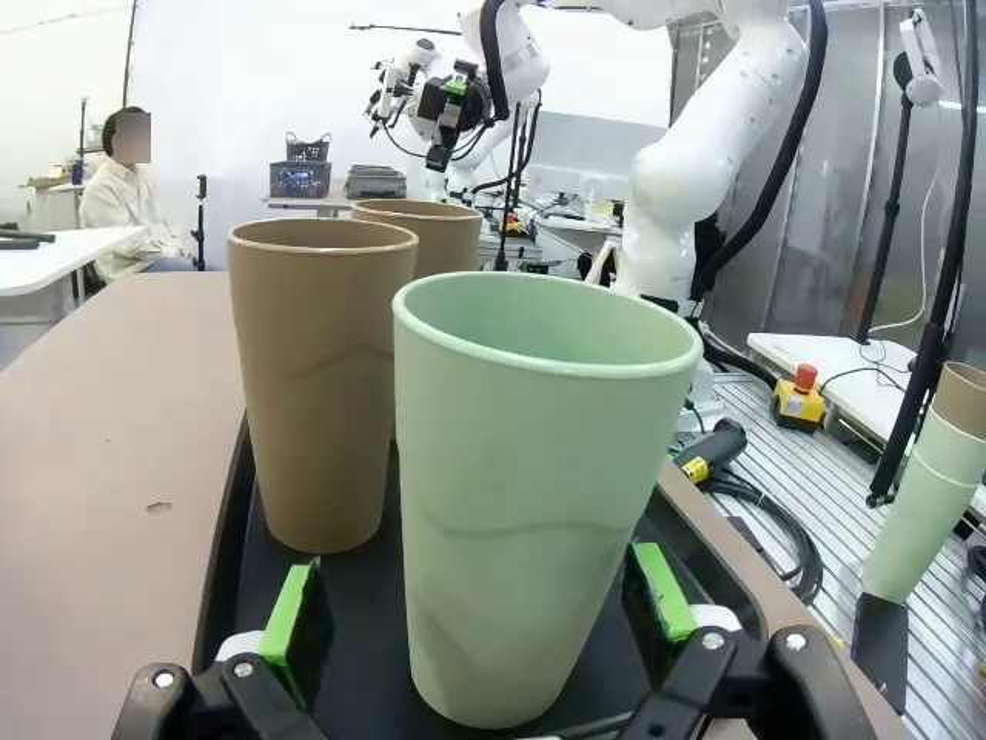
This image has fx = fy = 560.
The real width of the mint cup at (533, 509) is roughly 7.2 centimeters.
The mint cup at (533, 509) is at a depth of 13.5 centimeters.
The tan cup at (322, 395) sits 23.0 centimeters from the camera.
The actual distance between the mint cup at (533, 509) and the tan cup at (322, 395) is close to 12.7 centimeters.
